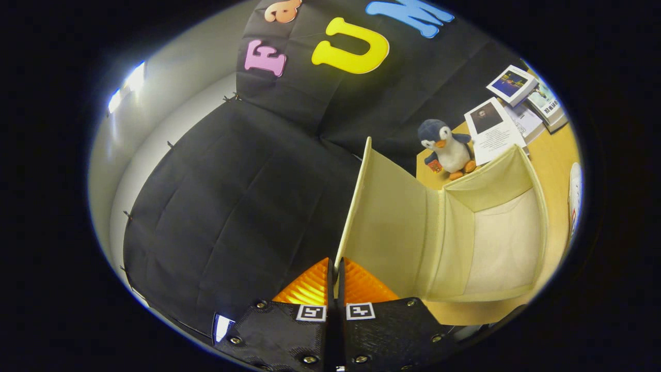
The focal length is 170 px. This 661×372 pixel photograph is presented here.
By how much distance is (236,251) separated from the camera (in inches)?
25.41

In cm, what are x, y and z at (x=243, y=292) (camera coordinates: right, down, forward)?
(-43.4, 54.2, 57.5)

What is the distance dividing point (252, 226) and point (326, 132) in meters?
0.768

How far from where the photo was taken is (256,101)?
0.922 meters

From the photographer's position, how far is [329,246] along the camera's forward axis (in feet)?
2.732

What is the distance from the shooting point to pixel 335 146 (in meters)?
1.046

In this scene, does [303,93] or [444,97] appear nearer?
[444,97]

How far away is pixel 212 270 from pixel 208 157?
0.676m

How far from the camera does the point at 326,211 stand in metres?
0.896

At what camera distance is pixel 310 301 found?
0.251 feet

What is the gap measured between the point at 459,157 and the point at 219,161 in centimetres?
105.2

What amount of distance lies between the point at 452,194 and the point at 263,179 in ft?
2.666

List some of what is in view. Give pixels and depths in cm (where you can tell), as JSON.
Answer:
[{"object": "white shoe", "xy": [576, 199]}, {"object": "storage box", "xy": [537, 217]}, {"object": "small toy penguin", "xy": [446, 147], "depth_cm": 39.0}, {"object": "lid", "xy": [384, 222]}, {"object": "yellow-brown table", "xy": [554, 154]}]

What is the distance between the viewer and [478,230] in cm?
28.5

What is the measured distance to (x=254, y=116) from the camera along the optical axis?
36.21 inches

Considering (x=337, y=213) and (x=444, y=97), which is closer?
(x=444, y=97)

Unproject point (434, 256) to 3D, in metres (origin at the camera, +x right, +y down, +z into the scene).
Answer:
(0.161, 0.120, 0.225)

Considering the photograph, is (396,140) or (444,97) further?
(396,140)
